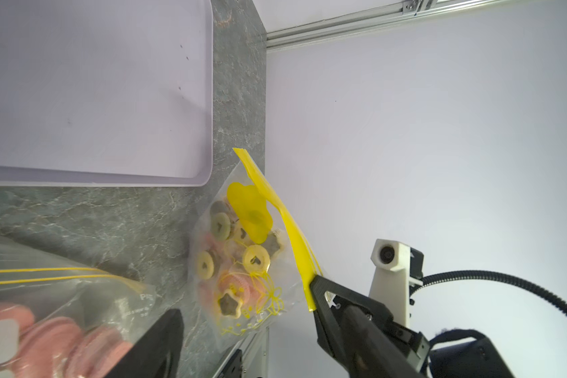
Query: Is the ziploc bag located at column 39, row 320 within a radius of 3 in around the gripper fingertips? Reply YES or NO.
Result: NO
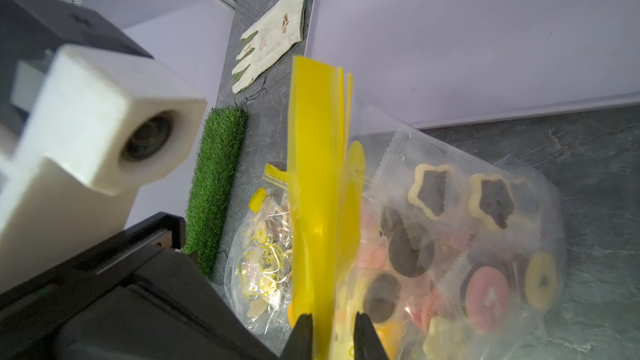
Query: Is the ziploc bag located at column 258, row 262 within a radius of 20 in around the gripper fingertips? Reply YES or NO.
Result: YES
